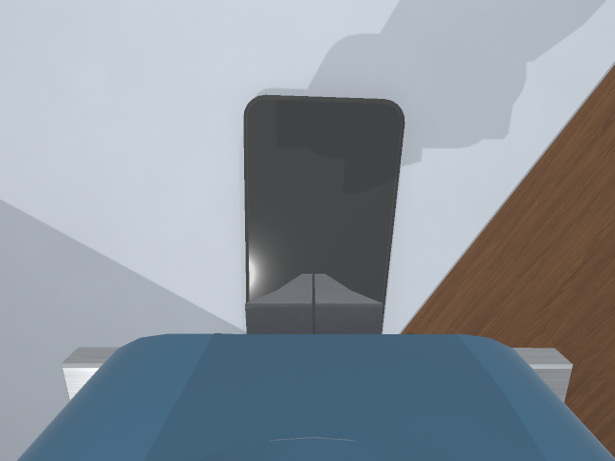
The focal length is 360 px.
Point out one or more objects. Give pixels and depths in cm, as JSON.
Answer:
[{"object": "phone", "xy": [320, 191], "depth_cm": 15.8}]

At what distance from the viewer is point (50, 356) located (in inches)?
7.86

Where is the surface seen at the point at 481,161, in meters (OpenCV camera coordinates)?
(0.078, -0.031, 0.160)

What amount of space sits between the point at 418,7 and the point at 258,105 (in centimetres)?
7.6

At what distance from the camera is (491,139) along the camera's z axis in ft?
0.515

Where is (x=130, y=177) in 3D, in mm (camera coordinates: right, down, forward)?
(-84, -25, 169)

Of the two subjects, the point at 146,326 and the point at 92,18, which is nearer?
the point at 92,18

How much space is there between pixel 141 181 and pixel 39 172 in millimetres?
49

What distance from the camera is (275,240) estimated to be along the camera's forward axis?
16.6cm

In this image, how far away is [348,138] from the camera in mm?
151

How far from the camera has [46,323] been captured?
0.194m

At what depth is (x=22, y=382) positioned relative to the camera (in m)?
0.206

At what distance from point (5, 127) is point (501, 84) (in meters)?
0.222

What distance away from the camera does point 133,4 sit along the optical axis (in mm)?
148

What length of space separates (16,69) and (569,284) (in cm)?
123.4

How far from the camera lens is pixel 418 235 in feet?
0.561
